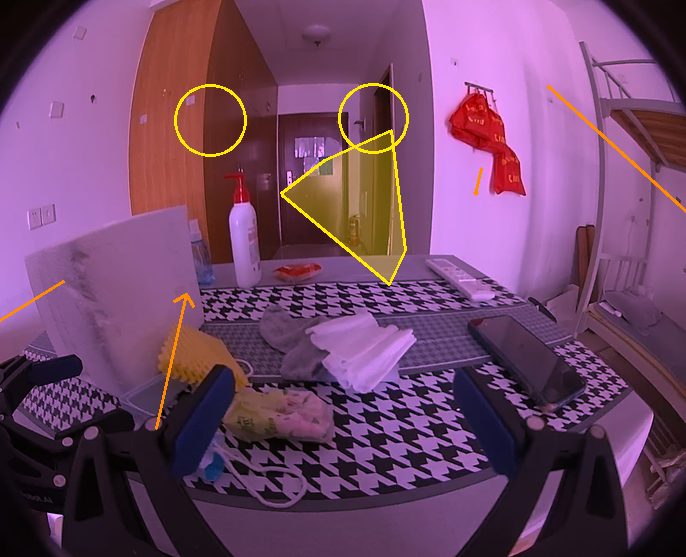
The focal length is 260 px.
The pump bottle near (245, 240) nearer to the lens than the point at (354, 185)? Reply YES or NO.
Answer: YES
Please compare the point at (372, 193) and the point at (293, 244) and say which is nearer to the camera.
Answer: the point at (372, 193)
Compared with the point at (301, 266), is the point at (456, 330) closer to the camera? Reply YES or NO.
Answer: YES
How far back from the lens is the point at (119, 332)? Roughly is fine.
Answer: 164 mm
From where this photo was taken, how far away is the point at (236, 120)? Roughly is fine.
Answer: 1616 mm
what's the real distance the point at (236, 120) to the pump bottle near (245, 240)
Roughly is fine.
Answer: 1872 mm
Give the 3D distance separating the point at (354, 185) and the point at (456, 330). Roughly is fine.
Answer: 3725 mm
